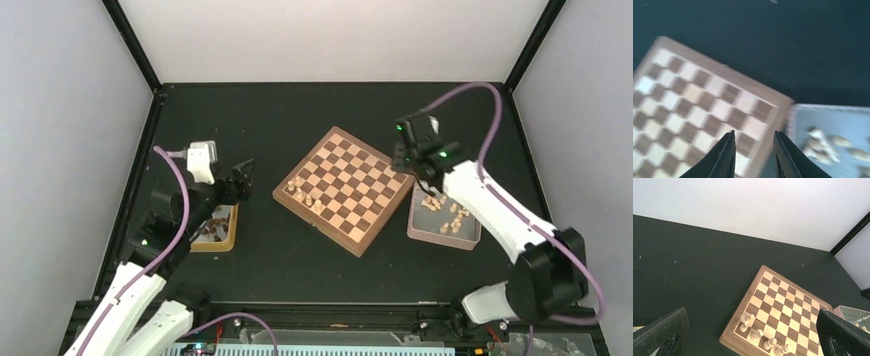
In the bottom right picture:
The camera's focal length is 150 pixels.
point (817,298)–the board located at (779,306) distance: 17 cm.
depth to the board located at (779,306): 41 cm.
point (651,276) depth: 36 cm.
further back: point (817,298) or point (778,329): Point (817,298).
